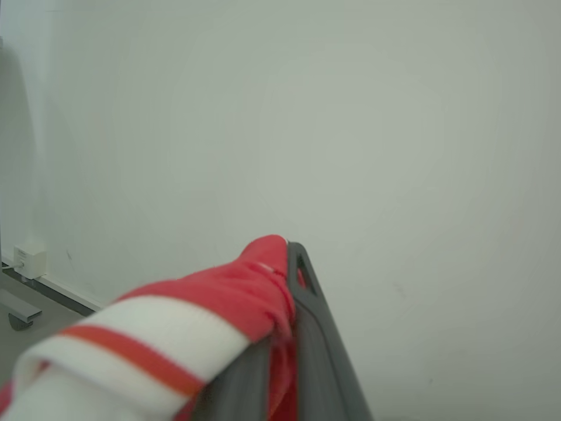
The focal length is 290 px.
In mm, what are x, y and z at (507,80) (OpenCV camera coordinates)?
(385, -222, 476)

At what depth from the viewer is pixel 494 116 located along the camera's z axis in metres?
0.489

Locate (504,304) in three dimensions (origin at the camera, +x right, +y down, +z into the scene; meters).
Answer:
(0.433, 0.182, 0.517)

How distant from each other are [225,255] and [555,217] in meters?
0.666

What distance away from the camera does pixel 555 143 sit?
0.463 metres

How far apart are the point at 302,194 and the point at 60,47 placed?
0.743 meters

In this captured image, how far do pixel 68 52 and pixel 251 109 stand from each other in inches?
21.05

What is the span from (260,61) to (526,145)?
1.705 ft

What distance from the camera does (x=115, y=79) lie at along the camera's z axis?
721mm

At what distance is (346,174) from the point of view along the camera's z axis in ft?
1.909

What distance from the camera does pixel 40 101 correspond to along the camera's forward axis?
0.808m

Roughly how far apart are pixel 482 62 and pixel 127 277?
95.0cm

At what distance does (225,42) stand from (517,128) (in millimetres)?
582

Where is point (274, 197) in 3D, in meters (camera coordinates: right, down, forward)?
(-0.013, -0.028, 0.636)

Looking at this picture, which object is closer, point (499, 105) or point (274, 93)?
point (499, 105)

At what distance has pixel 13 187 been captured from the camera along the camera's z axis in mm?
897

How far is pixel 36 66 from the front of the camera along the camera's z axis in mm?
793

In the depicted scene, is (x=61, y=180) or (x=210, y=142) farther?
(x=61, y=180)

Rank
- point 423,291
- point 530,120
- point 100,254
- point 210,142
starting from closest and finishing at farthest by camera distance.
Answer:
point 530,120 → point 423,291 → point 210,142 → point 100,254

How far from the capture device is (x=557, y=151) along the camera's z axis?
0.463 m

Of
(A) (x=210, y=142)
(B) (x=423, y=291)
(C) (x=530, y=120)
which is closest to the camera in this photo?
(C) (x=530, y=120)

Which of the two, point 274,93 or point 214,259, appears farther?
point 214,259

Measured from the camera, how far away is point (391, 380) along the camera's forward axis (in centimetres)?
60.9
